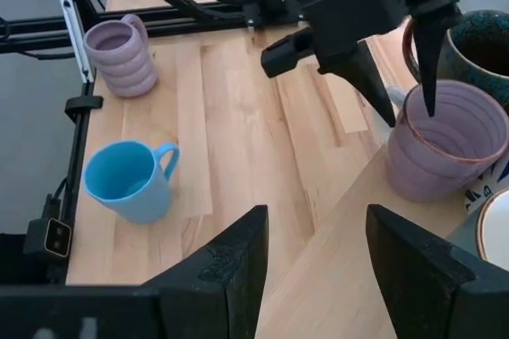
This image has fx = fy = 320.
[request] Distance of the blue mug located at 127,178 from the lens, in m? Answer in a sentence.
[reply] The camera sees the blue mug located at 127,178 at a depth of 0.461 meters.
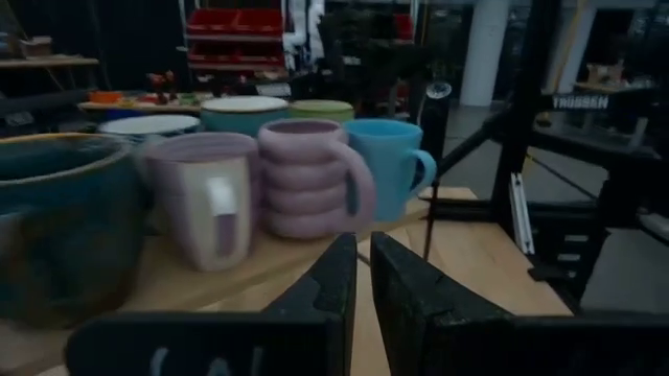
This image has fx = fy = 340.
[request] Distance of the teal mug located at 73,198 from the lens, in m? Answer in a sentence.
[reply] The camera sees the teal mug located at 73,198 at a depth of 0.181 meters.
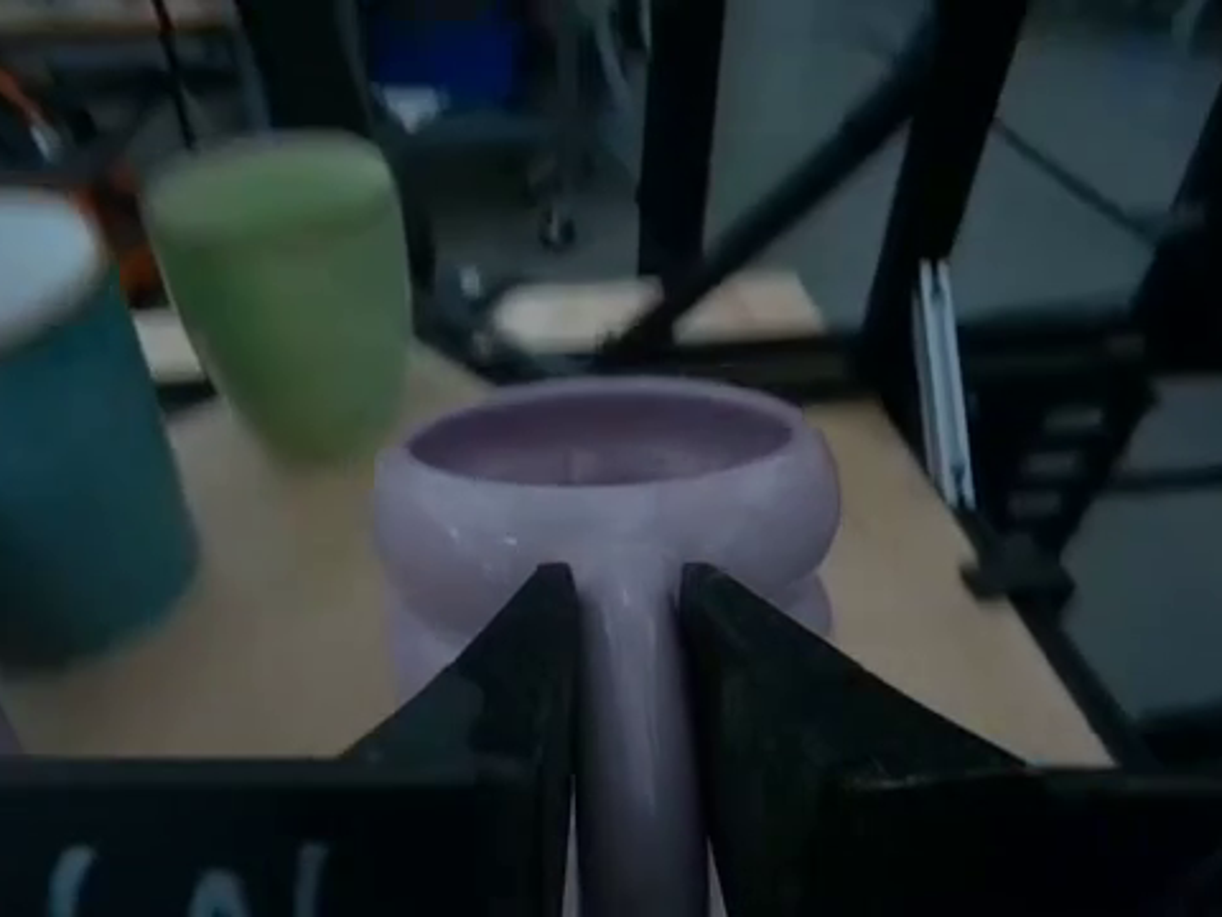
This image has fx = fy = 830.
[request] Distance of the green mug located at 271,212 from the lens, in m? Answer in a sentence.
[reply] The camera sees the green mug located at 271,212 at a depth of 0.272 meters.
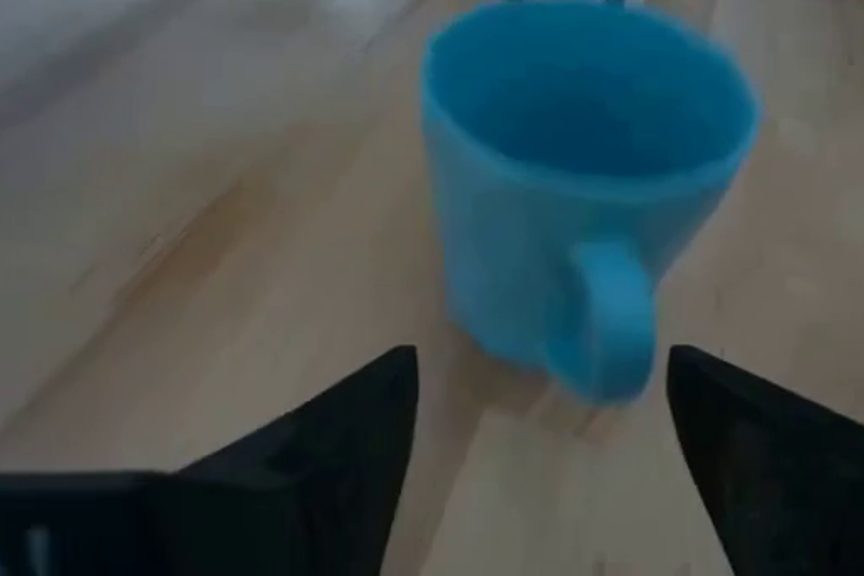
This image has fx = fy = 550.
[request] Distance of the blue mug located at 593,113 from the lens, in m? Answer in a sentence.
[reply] The camera sees the blue mug located at 593,113 at a depth of 0.185 meters.
